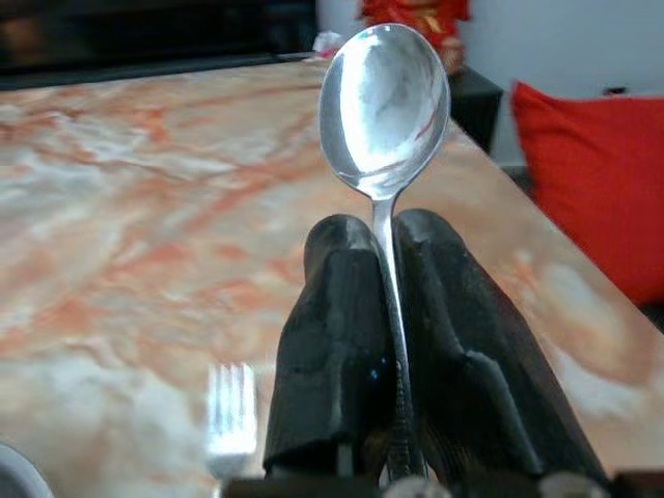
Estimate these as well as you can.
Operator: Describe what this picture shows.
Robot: A black gripper holds a shiny metal spoon upright over a marble-patterned table, with a fork lying on the table and a red cushion off to the right.
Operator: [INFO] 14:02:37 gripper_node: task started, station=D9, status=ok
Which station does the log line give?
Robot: D9
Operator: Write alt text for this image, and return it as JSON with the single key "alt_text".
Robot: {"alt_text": "Black gripper fingers holding a silver spoon above a table with an orange and white marbled surface"}
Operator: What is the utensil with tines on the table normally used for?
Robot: Picking up food to eat
Operator: Depth estimate for the point at (167, 342), please. Give it in inches.
Robot: Roughly 10 in.
Operator: how much behind the point at (427, 97) is the point at (48, 402)
Give it in inches.
Robot: Roughly 5 in farther from the camera.
Operator: Who's closer to the camera, the point at (214, 435) or the point at (414, 147)?
Robot: The closer one is the point at (414, 147).
